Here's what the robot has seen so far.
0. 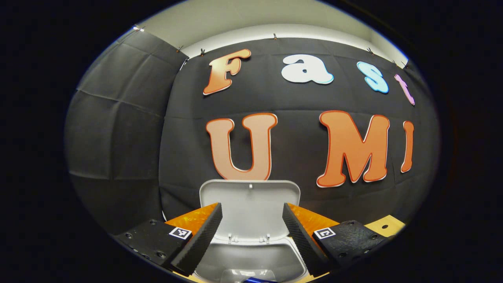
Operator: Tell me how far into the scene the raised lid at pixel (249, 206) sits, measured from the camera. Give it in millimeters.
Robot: 234 mm
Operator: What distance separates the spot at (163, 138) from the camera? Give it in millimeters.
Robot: 578 mm
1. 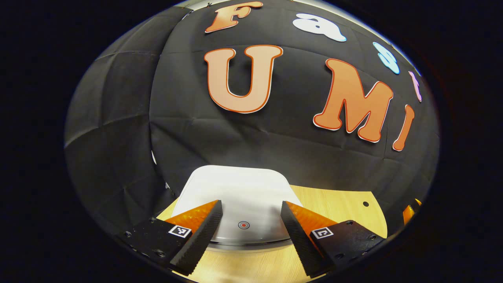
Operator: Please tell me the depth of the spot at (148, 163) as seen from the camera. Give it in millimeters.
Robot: 548 mm
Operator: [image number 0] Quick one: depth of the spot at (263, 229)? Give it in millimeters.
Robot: 240 mm
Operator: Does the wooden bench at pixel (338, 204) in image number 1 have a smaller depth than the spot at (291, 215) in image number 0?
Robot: no
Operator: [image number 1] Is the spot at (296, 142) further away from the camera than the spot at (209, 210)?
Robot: yes
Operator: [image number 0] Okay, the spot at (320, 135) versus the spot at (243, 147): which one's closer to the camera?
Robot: the spot at (320, 135)
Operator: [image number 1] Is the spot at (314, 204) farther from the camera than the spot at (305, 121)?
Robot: yes
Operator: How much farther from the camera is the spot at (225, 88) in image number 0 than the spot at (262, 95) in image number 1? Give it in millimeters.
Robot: 141 mm
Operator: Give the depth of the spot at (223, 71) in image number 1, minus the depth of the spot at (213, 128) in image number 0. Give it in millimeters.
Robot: -128 mm
